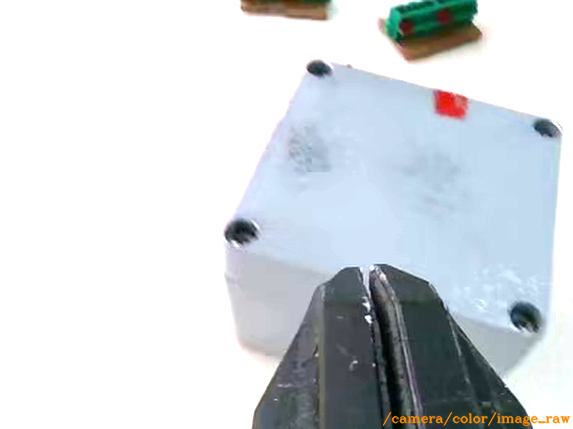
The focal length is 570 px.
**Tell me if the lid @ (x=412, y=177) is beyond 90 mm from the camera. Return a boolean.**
True

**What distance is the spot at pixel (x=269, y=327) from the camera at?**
142 mm

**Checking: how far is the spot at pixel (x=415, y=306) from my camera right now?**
76 mm

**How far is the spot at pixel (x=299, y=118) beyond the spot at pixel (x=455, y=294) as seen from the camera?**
31 mm

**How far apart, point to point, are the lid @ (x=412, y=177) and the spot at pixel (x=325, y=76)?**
42 mm

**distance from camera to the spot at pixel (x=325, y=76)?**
156 mm

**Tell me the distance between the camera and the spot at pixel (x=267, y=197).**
127 mm

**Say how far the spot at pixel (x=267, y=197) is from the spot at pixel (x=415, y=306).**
58 mm

